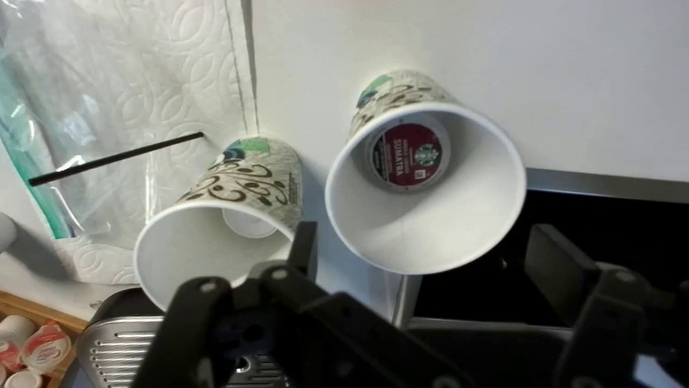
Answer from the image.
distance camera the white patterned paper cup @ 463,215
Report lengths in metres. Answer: The white patterned paper cup @ 463,215 sits about 0.215 m away.
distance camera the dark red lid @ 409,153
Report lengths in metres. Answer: The dark red lid @ 409,153 sits about 0.231 m away.
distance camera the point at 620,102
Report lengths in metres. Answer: The point at 620,102 sits about 0.272 m away.
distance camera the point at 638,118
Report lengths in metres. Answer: The point at 638,118 sits about 0.278 m away.
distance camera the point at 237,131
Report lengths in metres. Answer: The point at 237,131 sits about 0.281 m away.
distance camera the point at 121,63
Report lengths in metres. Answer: The point at 121,63 sits about 0.254 m away.
